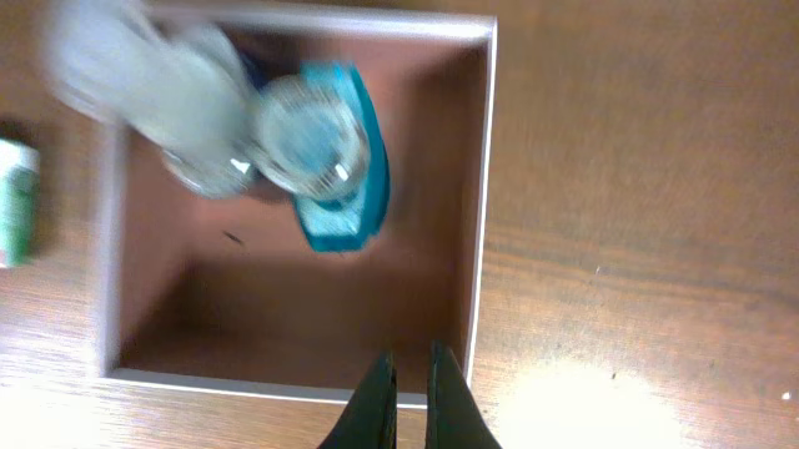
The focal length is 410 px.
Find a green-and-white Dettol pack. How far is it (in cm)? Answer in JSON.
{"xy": [23, 203], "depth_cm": 29.0}
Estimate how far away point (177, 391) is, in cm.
30.4
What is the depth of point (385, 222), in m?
0.296
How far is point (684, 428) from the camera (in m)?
0.296
